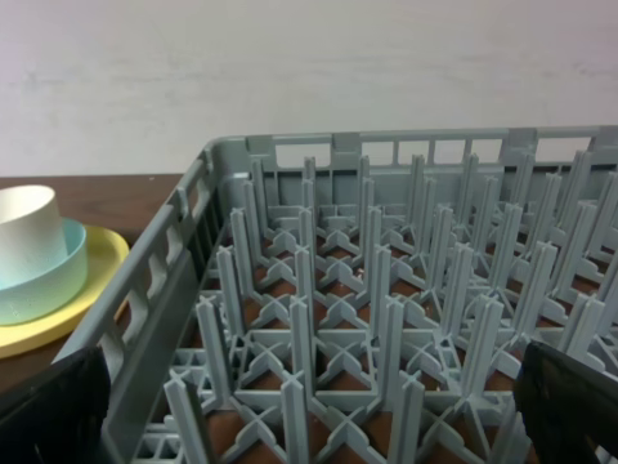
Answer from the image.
The estimated depth of the surface at (179, 245) from the camera is 33.8 cm.
The camera depth at the surface at (567, 142) is 56.5 cm.
The distance from the surface at (567, 142) to the surface at (173, 154) is 55.8 cm.
